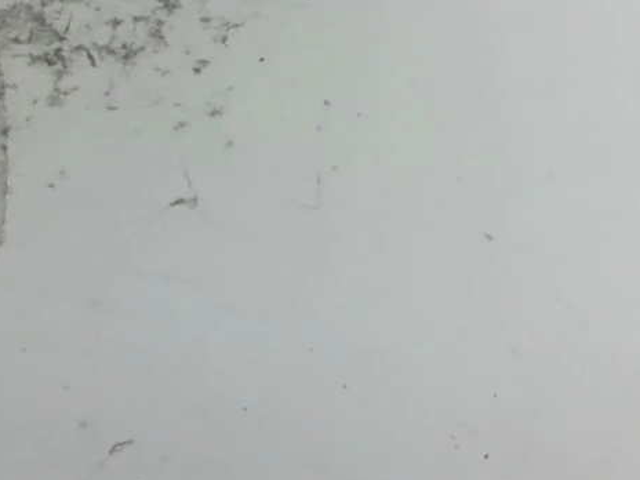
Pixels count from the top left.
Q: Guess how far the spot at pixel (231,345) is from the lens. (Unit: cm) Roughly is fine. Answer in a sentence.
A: The spot at pixel (231,345) sits 27 centimetres from the camera.
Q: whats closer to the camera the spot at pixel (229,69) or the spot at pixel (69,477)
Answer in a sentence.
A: Between the spot at pixel (229,69) and the spot at pixel (69,477), the lens is nearest to the spot at pixel (69,477).
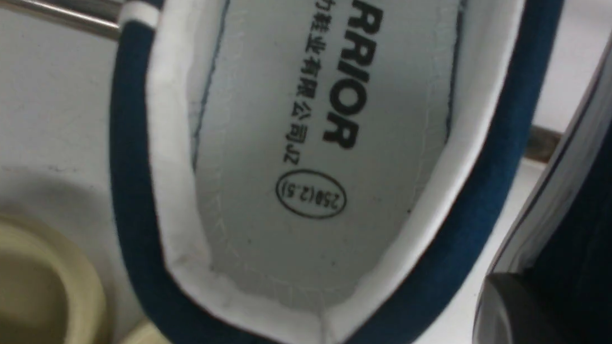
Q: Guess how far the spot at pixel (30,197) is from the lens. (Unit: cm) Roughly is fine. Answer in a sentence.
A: The spot at pixel (30,197) sits 22 centimetres from the camera.
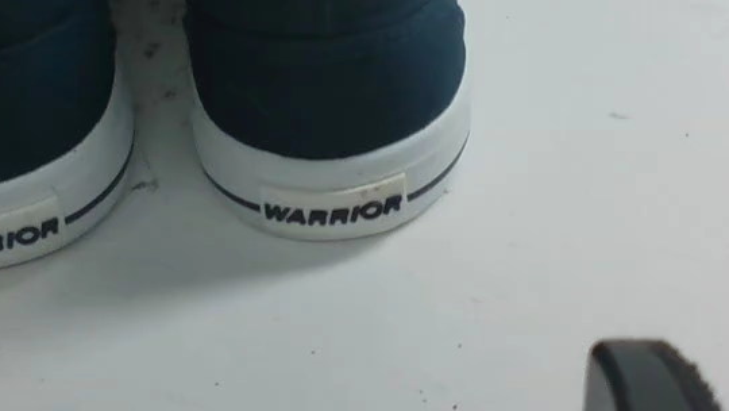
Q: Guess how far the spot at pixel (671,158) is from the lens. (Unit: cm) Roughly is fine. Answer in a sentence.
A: The spot at pixel (671,158) sits 31 centimetres from the camera.
